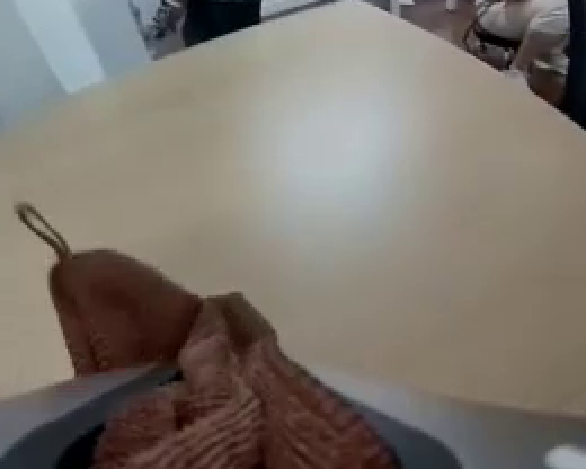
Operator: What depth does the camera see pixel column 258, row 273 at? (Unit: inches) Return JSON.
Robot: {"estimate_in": 9.5}
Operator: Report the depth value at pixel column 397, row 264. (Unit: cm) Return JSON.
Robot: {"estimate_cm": 23.3}
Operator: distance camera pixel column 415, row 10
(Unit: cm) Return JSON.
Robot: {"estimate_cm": 236.6}
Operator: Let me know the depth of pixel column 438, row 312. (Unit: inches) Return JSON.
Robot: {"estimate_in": 8.2}
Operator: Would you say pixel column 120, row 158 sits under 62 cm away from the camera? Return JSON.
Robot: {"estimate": true}
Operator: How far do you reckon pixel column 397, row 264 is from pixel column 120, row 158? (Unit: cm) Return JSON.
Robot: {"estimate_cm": 32.3}
